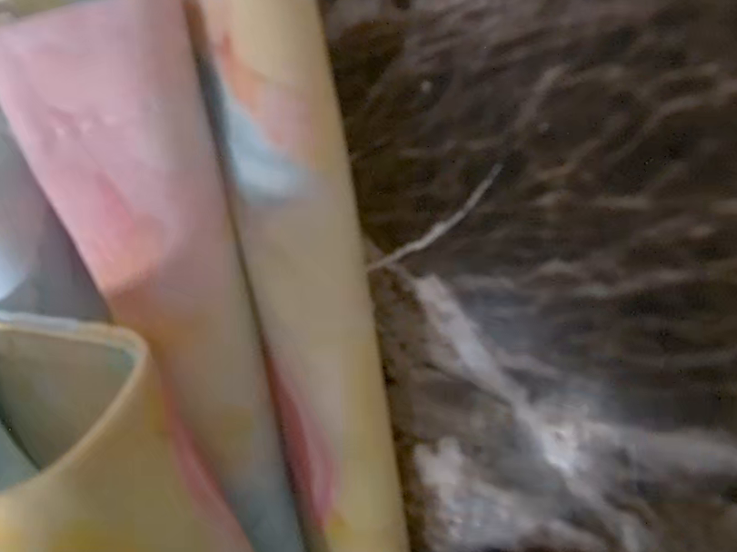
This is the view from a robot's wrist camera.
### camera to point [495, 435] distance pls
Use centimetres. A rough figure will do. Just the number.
9

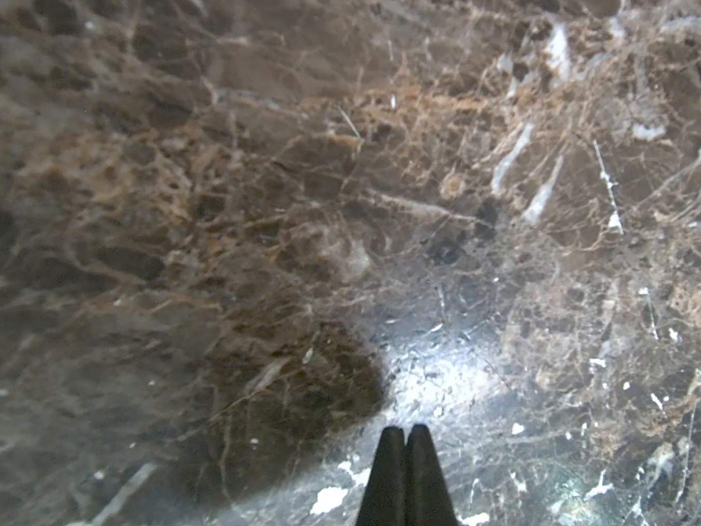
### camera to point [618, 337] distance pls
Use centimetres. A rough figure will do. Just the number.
12

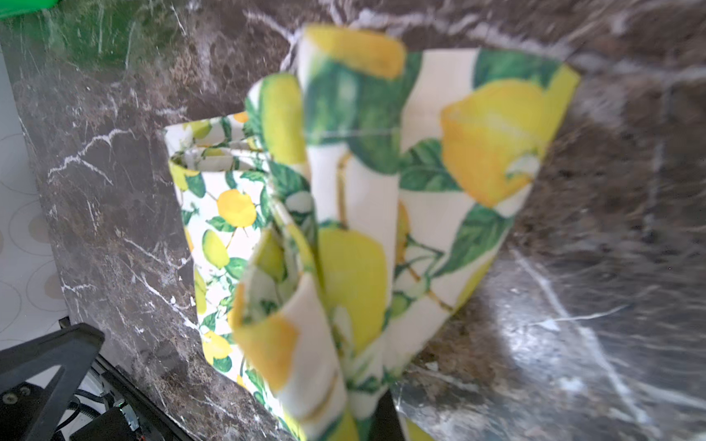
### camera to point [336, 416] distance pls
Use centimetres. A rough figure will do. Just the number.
7

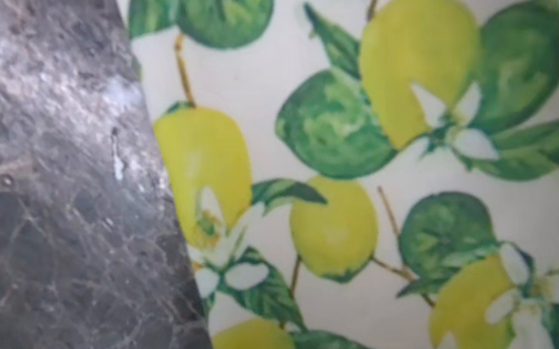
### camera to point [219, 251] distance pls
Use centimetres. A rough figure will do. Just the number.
9

